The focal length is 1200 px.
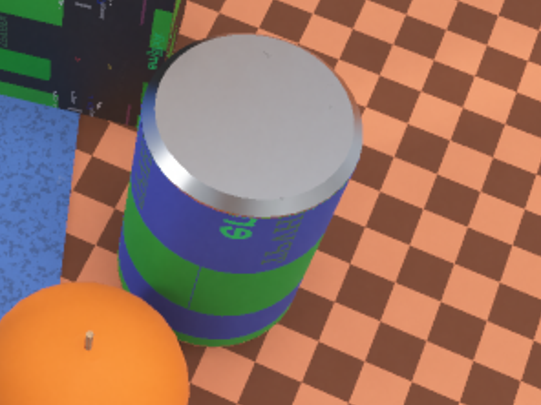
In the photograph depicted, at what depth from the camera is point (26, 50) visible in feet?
1.60

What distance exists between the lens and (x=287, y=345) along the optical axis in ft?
1.58

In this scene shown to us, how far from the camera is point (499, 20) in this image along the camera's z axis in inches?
23.23

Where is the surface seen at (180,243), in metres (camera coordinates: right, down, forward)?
(-0.031, 0.014, 0.410)

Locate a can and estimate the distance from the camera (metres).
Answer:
(234, 183), 0.385 metres

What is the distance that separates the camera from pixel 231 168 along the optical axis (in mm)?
388

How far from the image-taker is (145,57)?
1.572 ft

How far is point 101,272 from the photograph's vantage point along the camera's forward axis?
0.48 metres

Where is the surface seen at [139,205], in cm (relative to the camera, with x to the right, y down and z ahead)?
(-4.5, 0.1, 41.9)

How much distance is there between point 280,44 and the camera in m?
0.42

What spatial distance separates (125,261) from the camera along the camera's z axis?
461 mm
